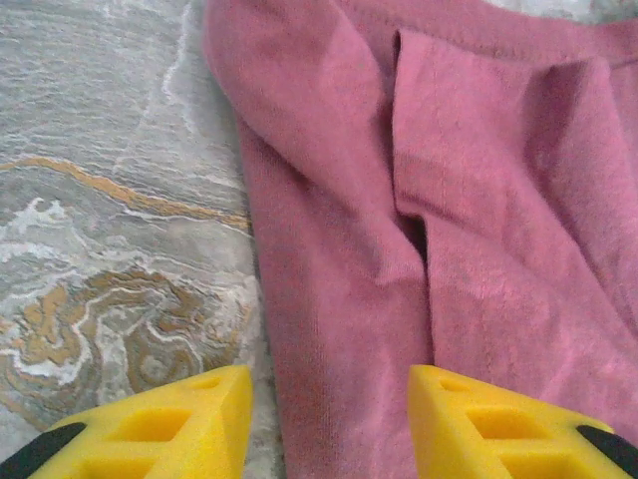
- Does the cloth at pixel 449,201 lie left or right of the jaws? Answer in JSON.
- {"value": "right"}
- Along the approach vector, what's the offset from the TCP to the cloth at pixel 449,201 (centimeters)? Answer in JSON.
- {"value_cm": 4.9}
